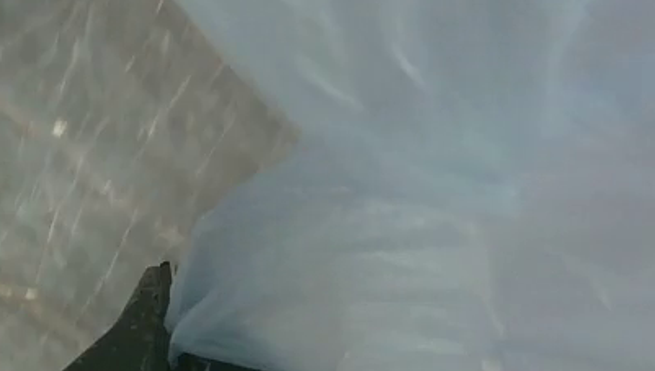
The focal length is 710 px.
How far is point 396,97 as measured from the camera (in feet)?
0.967

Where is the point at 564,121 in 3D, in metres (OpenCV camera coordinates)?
(0.098, -0.027, 0.328)

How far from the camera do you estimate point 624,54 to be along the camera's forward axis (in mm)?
334

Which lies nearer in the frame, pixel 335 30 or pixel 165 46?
pixel 165 46

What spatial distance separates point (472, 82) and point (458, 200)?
0.049 meters

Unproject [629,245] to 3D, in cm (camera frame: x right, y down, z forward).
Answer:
(13.0, 2.7, 34.4)

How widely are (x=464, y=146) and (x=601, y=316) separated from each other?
0.338ft

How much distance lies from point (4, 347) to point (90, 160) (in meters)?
0.069

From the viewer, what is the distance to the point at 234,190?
25.9 centimetres

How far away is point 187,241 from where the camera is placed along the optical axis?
249 mm

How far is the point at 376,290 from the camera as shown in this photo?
29.1 centimetres

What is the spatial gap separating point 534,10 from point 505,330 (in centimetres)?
13.5

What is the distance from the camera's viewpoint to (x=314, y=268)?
0.906 feet

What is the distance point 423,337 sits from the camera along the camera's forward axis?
0.994 ft

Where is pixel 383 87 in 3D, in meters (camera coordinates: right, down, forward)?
(0.020, -0.039, 0.292)

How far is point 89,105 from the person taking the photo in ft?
0.757

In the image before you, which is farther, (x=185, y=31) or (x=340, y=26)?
(x=340, y=26)

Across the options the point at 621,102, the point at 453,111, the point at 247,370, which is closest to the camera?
the point at 247,370

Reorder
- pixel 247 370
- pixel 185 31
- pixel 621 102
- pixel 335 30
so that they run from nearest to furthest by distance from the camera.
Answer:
pixel 247 370 < pixel 185 31 < pixel 335 30 < pixel 621 102

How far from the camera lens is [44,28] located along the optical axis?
22.3 cm

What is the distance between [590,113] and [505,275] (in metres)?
0.079

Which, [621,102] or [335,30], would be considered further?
[621,102]

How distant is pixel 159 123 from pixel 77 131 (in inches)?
1.15
